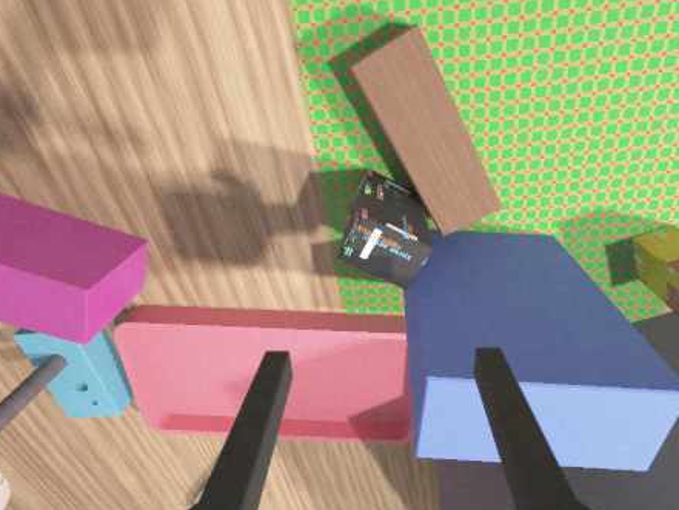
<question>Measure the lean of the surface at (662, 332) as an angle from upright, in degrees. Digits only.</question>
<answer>0</answer>
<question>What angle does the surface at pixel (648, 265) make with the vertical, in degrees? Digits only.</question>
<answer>0</answer>
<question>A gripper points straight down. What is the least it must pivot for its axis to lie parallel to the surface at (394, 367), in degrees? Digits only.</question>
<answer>90</answer>
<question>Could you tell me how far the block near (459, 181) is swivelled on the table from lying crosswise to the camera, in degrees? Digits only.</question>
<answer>58</answer>
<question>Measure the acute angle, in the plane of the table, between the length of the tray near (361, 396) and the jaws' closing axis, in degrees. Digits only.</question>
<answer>3</answer>
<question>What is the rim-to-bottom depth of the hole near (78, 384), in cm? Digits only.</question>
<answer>0.6</answer>
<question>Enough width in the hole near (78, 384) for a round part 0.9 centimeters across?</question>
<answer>Yes.</answer>
